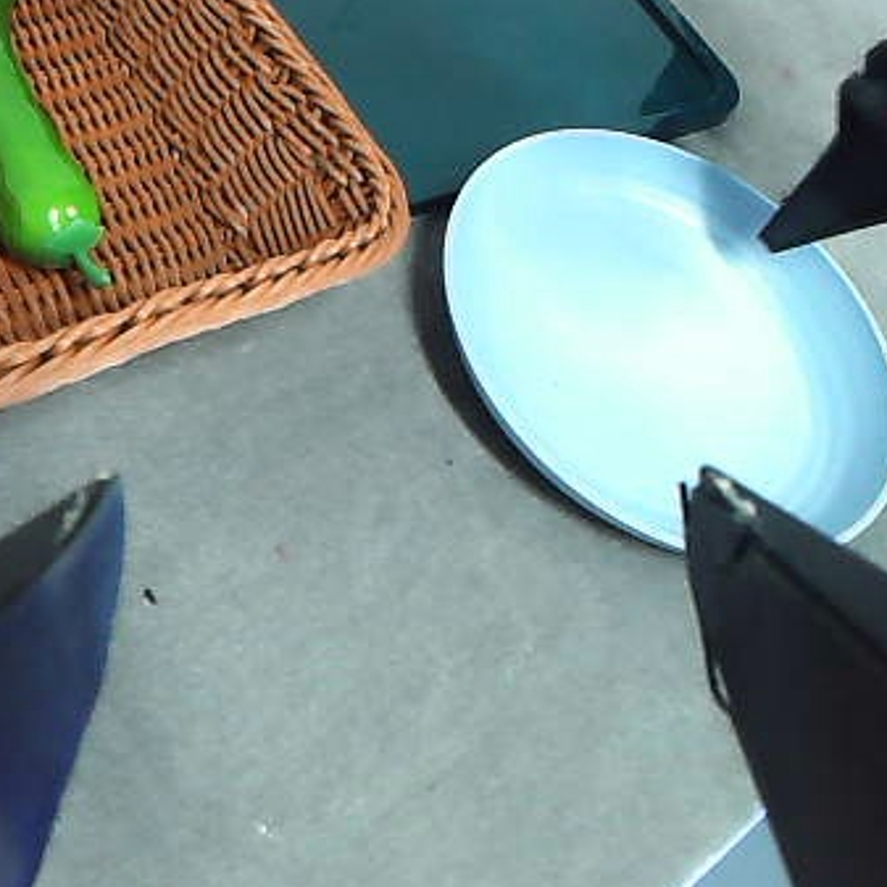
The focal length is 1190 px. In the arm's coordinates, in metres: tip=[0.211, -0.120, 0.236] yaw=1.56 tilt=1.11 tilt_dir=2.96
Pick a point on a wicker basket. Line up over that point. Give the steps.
Wicker basket: at (235, 235)
Where the gripper would land: below the picture
Gap right in the picture ≈ 0.002 m
Gap up in the picture ≈ 0.227 m
Picture right, in the arm's axes = (cos(yaw), sin(yaw)) = (cos(1.56), sin(1.56)) = (0.011, 1.000)
Picture up, in the arm's axes = (-sin(yaw), cos(yaw)) = (-1.000, 0.011)
Move = gap right × picture right + gap up × picture up = 0.002 × (0.011, 1.000) + 0.227 × (-1.000, 0.011) = (-0.227, 0.004) m
New position = tip + move = (0.211, -0.120) + (-0.227, 0.004) = (-0.016, -0.116) m
Length of the move = √((-0.227)² + 0.004²) = 0.227 m
Lined up already (within 0.02 m)? 0.227 ≥ 0.02, so no
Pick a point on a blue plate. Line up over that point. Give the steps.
Blue plate: at (601, 427)
Where the gripper would land: below the picture
Gap right in the picture ≈ 0.148 m
Gap up in the picture ≈ 0.185 m
Picture right, in the arm's axes = (cos(yaw), sin(yaw)) = (cos(1.56), sin(1.56)) = (0.011, 1.000)
Picture up, in the arm's axes = (-sin(yaw), cos(yaw)) = (-1.000, 0.011)
Move = gap right × picture right + gap up × picture up = 0.148 × (0.011, 1.000) + 0.185 × (-1.000, 0.011) = (-0.183, 0.150) m
New position = tip + move = (0.211, -0.120) + (-0.183, 0.150) = (0.028, 0.030) m
Length of the move = √((-0.183)² + 0.150²) = 0.237 m
Lined up already (within 0.02 m)? 0.237 ≥ 0.02, so no
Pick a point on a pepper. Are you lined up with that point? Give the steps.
Pepper: at (19, 119)
Where the gripper would land: below the picture
Gap right in the picture ≈ -0.075 m
Gap up in the picture ≈ 0.226 m
Picture right, in the arm's axes = (cos(yaw), sin(yaw)) = (cos(1.56), sin(1.56)) = (0.011, 1.000)
Picture up, in the arm's axes = (-sin(yaw), cos(yaw)) = (-1.000, 0.011)
Move = gap right × picture right + gap up × picture up = -0.075 × (0.011, 1.000) + 0.226 × (-1.000, 0.011) = (-0.227, -0.073) m
New position = tip + move = (0.211, -0.120) + (-0.227, -0.073) = (-0.016, -0.193) m
Length of the move = √((-0.227)² + (-0.073)²) = 0.238 m
Lined up (within 0.02 m)? 0.238 ≥ 0.02, so no
